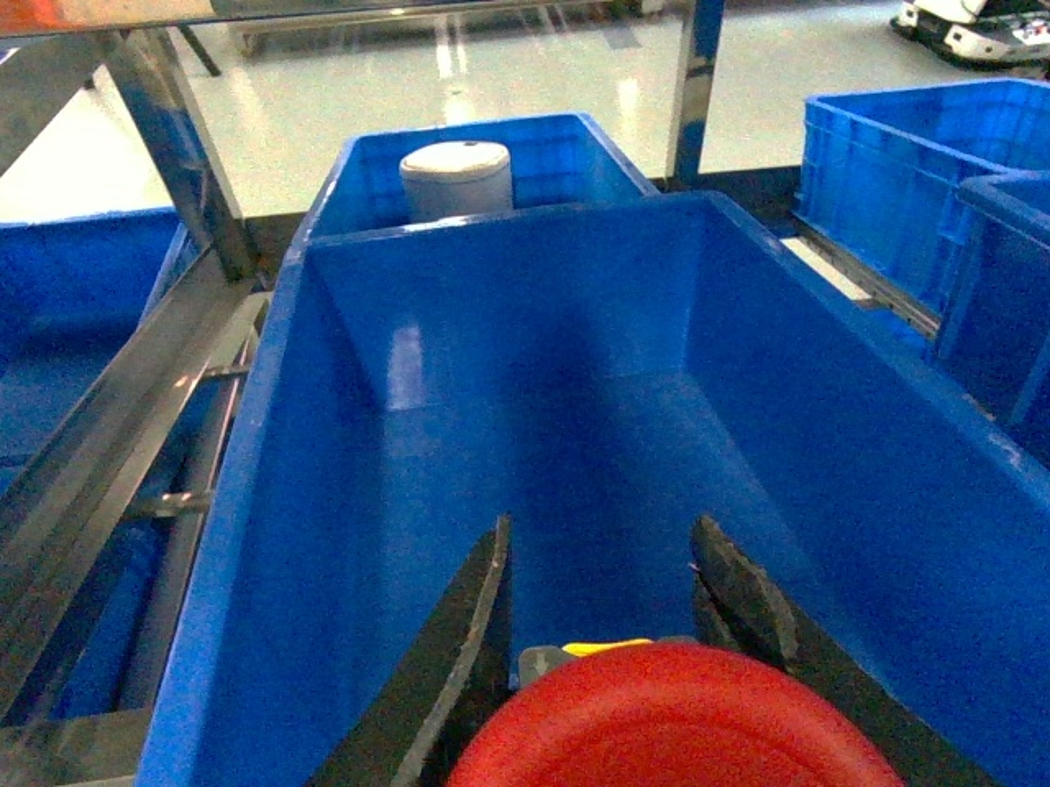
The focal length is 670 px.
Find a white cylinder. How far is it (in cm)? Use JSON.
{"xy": [456, 179], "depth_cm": 82.5}
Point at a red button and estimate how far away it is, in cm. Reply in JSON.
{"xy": [673, 722], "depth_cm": 6.1}
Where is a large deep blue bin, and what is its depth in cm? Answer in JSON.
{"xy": [248, 543], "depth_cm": 27.9}
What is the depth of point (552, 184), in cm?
94.5
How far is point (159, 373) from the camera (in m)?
0.72
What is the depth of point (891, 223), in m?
0.78
